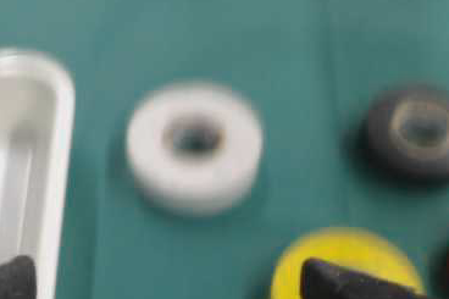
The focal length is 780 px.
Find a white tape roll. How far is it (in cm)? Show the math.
Pixel: (193, 133)
Opposite edges: (127, 149), (261, 149)
Apparent span = 261 - 127 = 134 px
Physical span ~ 7.5 cm
Depth = focal length * physical span / apparent span = 780 * 7.5 / 134 = 43.7 cm
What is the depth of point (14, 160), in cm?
44.8
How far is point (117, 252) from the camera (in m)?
0.419
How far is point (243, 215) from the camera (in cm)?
43.2
